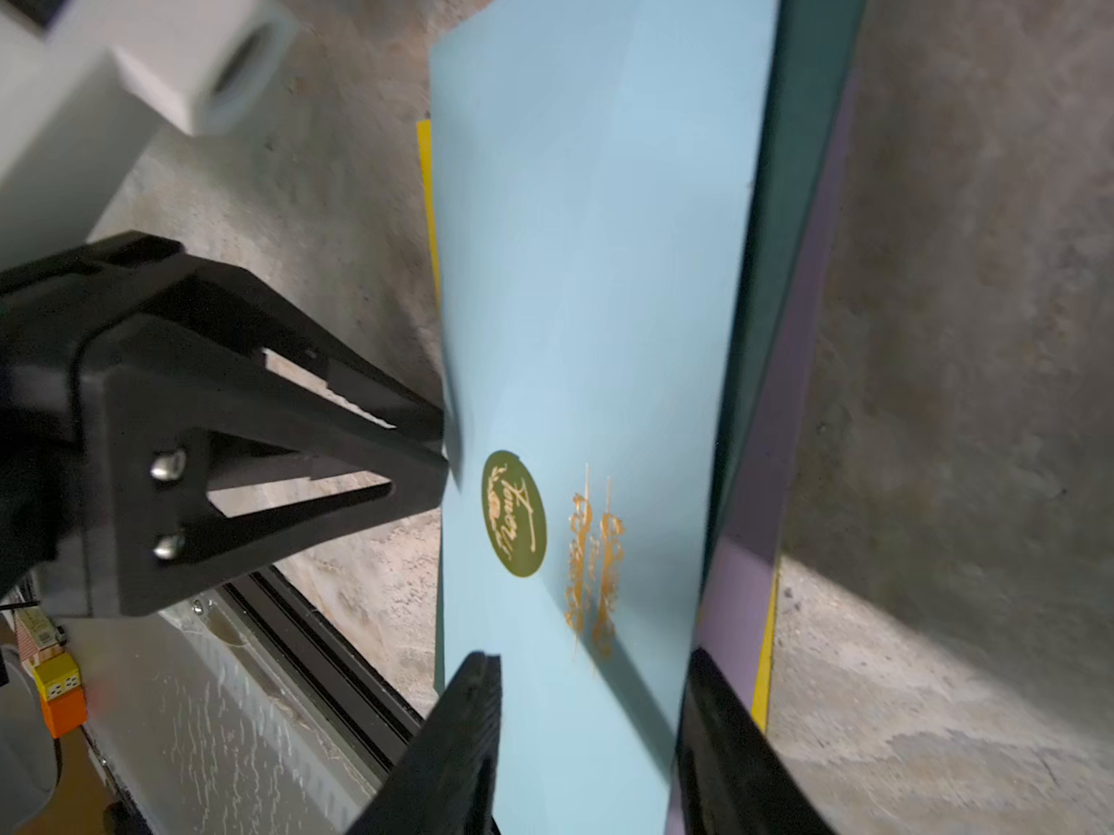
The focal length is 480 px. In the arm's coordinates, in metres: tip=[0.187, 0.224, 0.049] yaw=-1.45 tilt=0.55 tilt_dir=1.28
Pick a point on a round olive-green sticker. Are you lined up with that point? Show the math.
Round olive-green sticker: pixel (514, 510)
Spot straight below the gripper: (607, 635)
Gap right in the picture ≈ -0.036 m
Gap up in the picture ≈ 0.012 m
Picture right, in the arm's axes = (cos(yaw), sin(yaw)) = (cos(-1.45), sin(-1.45)) = (0.121, -0.993)
Picture up, in the arm's axes = (-sin(yaw), cos(yaw)) = (0.993, 0.121)
Move = gap right × picture right + gap up × picture up = -0.036 × (0.121, -0.993) + 0.012 × (0.993, 0.121) = (0.008, 0.037) m
Goal = tip + move = (0.187, 0.224) + (0.008, 0.037) = (0.195, 0.261) m
Length of the move = √(0.008² + 0.037²) = 0.038 m
Lined up (within 0.02 m)? 0.038 ≥ 0.02, so no
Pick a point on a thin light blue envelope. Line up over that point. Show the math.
Thin light blue envelope: pixel (599, 84)
Spot straight below the gripper: (607, 635)
Gap right in the picture ≈ -0.008 m
Gap up in the picture ≈ 0.105 m
Picture right, in the arm's axes = (cos(yaw), sin(yaw)) = (cos(-1.45), sin(-1.45)) = (0.121, -0.993)
Picture up, in the arm's axes = (-sin(yaw), cos(yaw)) = (0.993, 0.121)
Move = gap right × picture right + gap up × picture up = -0.008 × (0.121, -0.993) + 0.105 × (0.993, 0.121) = (0.103, 0.021) m
Goal = tip + move = (0.187, 0.224) + (0.103, 0.021) = (0.290, 0.245) m
Length of the move = √(0.103² + 0.021²) = 0.105 m
Lined up already (within 0.02 m)? 0.105 ≥ 0.02, so no
